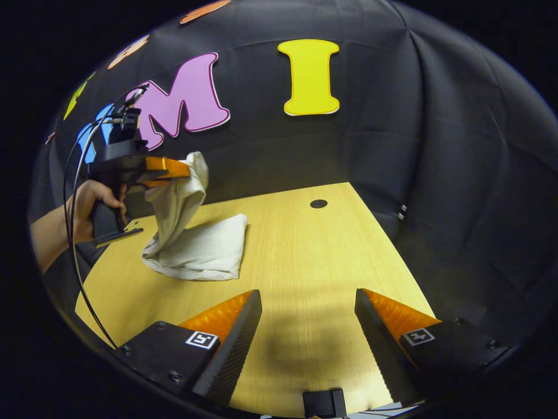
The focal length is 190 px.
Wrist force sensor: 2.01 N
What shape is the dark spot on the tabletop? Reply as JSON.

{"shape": "round"}

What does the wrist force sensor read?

The wrist force sensor reads 2.01 N.

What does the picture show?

A hand-held gripper with orange fingers holds up part of a white cloth over a light wooden table, with colourful letters on a black backdrop behind and another open gripper in the foreground.

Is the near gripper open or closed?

Wide open

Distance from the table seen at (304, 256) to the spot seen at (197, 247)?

11.0 inches

